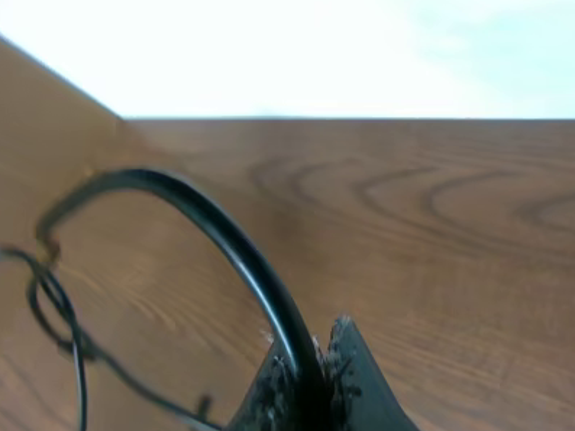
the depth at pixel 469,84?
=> Maybe 18.3 in.
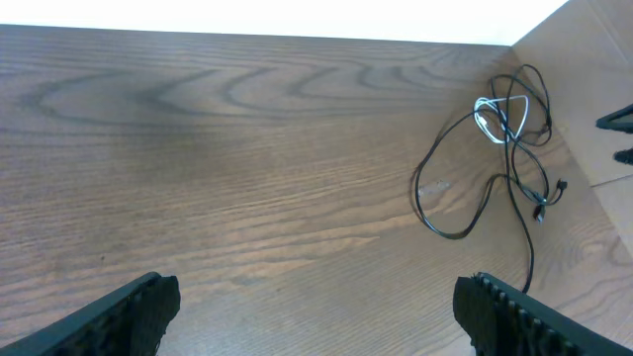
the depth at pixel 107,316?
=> Maybe 2.8 in.
